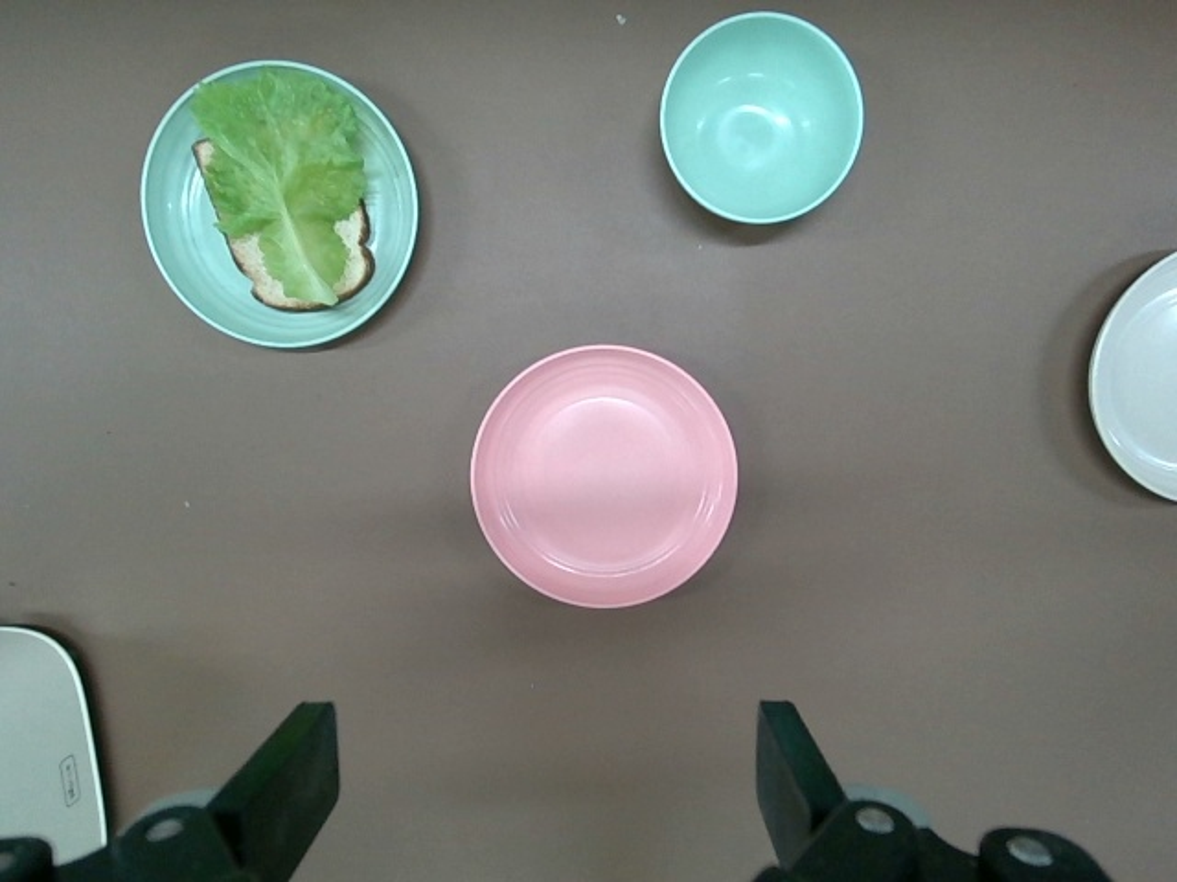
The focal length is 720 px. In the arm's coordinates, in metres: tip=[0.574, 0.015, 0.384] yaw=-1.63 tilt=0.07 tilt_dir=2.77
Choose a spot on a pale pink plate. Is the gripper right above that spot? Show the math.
Pale pink plate: pixel (604, 476)
Where the gripper would land: (591, 452)
Offset right in the image ≈ 0.009 m
Offset up in the image ≈ -0.019 m
Image right, in the arm's axes = (cos(yaw), sin(yaw)) = (cos(-1.63), sin(-1.63)) = (-0.059, -0.998)
Image up, in the arm's axes = (-sin(yaw), cos(yaw)) = (0.998, -0.059)
Move = offset right · image right + offset up · image up = 0.009 · (-0.059, -0.998) + (-0.019) · (0.998, -0.059) = (-0.019, -0.008) m
Goal = tip + move = (0.574, 0.015) + (-0.019, -0.008) = (0.555, 0.007) m
Distance to move = √((-0.019)² + (-0.008)²) = 0.021 m
Lined up (within 0.02 m)? 0.021 ≥ 0.02, so no
